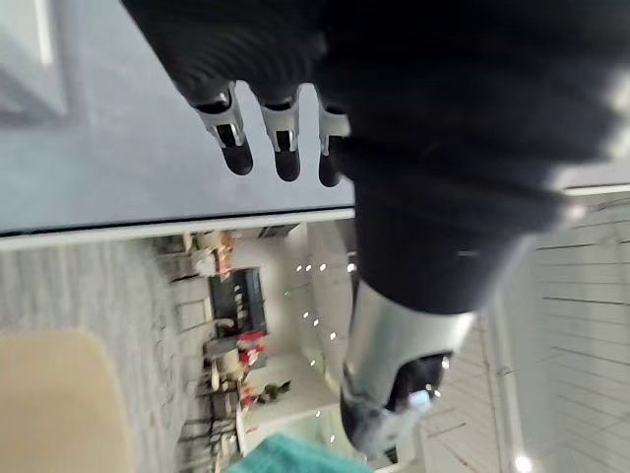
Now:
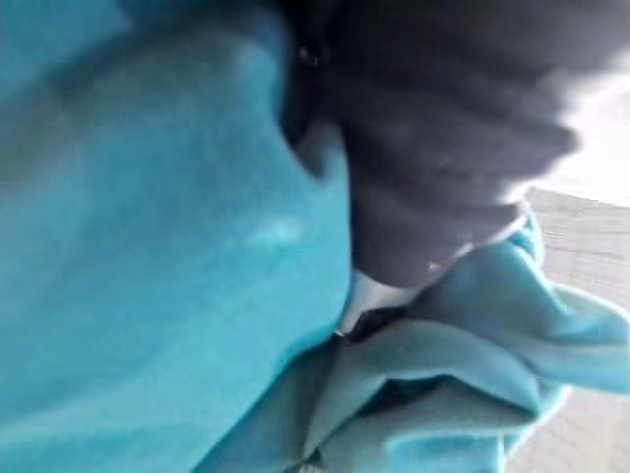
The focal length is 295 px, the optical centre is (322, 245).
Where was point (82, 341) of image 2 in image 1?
out of view
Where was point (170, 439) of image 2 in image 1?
out of view
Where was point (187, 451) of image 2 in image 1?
out of view
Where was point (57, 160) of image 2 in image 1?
out of view
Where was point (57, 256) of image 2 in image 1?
out of view
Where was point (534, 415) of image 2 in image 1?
out of view
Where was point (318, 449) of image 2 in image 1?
out of view
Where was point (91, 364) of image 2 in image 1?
out of view
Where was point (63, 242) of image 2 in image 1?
out of view
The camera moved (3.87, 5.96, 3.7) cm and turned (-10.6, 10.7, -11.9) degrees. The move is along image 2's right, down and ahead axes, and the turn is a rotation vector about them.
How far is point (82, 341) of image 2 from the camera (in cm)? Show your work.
In image 1: out of view, so can't triangulate
Estimated depth ≈ 4.8 cm
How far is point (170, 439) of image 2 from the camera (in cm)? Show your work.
In image 1: out of view, so can't triangulate
Estimated depth ≈ 6.8 cm
